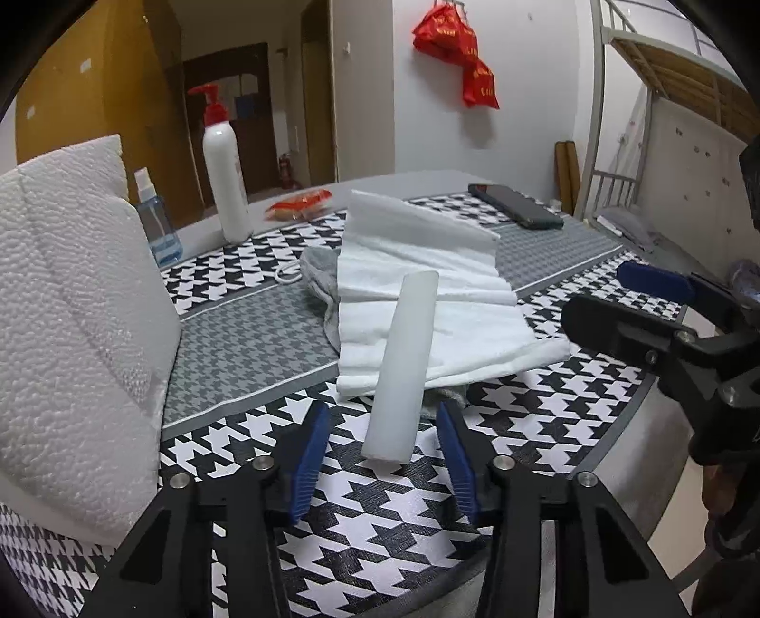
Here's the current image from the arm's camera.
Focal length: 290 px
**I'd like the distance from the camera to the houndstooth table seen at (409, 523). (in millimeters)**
103 mm

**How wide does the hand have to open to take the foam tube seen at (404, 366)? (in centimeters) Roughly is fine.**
2 cm

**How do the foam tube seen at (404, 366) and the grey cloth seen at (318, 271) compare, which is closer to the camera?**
the foam tube

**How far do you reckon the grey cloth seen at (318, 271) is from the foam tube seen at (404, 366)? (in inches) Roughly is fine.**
4 in

